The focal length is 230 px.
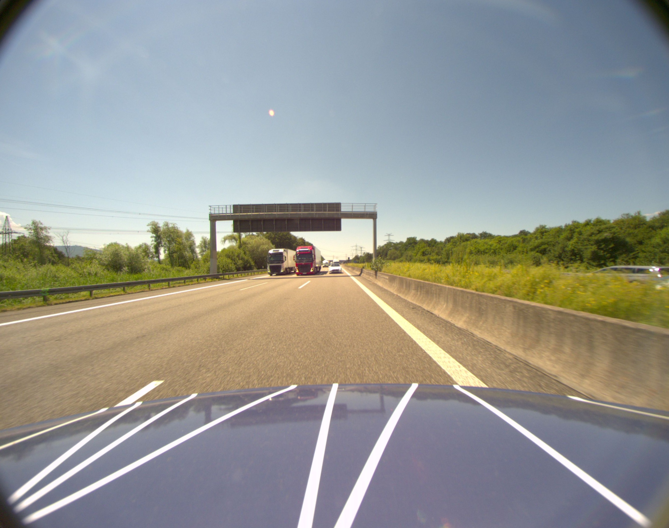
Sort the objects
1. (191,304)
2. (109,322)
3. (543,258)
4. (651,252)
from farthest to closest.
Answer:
(543,258) → (651,252) → (191,304) → (109,322)

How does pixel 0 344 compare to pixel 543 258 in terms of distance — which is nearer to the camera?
pixel 0 344

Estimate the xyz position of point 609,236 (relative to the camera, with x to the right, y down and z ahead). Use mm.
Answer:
(57874, -6377, 49734)

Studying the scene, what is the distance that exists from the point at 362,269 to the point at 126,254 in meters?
32.7

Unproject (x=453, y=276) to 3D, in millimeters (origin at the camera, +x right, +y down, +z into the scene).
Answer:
(3848, 317, 7704)

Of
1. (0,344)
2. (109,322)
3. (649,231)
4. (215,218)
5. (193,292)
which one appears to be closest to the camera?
(0,344)

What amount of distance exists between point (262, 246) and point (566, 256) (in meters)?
73.3

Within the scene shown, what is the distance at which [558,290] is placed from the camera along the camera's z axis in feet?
15.2

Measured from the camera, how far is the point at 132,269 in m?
34.6

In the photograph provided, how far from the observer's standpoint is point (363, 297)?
10731mm

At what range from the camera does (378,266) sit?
16.9m

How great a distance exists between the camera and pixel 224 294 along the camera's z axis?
13.7 metres

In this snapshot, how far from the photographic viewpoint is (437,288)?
6.88 meters

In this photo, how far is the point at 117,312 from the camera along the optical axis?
9.04 m

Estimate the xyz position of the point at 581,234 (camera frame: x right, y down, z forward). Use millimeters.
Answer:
(58671, -7755, 56150)

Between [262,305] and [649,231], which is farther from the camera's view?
[649,231]

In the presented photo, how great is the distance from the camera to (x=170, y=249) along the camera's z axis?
5914cm

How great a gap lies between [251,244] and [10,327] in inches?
2193

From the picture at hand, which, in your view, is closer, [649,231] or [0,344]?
[0,344]

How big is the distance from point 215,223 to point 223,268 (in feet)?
37.0

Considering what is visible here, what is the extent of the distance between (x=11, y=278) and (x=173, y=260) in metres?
42.1

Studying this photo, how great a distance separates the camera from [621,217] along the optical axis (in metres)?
63.0

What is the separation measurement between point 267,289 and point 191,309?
6339 mm
